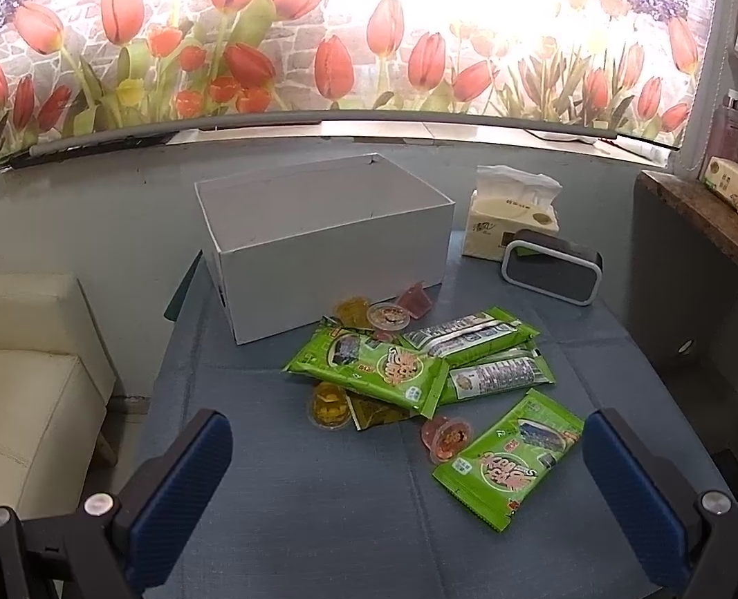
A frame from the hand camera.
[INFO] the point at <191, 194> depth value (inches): 28
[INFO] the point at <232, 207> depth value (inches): 23
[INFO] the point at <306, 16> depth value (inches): 21
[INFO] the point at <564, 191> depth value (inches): 31
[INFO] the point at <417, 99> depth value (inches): 24
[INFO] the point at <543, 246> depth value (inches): 21
